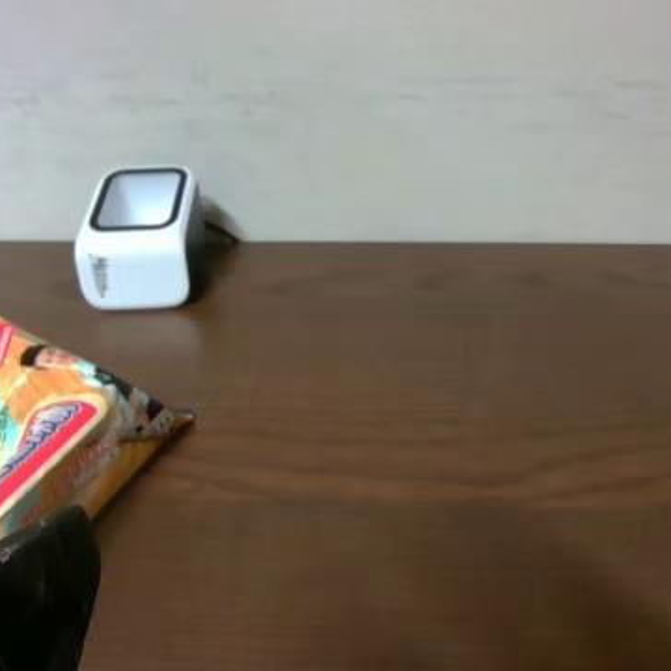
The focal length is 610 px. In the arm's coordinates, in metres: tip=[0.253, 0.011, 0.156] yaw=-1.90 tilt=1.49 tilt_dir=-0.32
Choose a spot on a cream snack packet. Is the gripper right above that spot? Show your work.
Cream snack packet: pixel (53, 429)
Where the gripper would land: below the image
Offset right in the image ≈ -0.164 m
Offset up in the image ≈ 0.158 m
Image right, in the arm's axes = (cos(yaw), sin(yaw)) = (cos(-1.90), sin(-1.90)) = (-0.323, -0.946)
Image up, in the arm's axes = (-sin(yaw), cos(yaw)) = (0.946, -0.323)
Move = offset right · image right + offset up · image up = -0.164 · (-0.323, -0.946) + 0.158 · (0.946, -0.323) = (0.202, 0.104) m
Target = tip + move = (0.253, 0.011) + (0.202, 0.104) = (0.455, 0.115) m
Distance to move = √(0.202² + 0.104²) = 0.227 m
Lined up (within 0.02 m)? 0.227 ≥ 0.02, so no
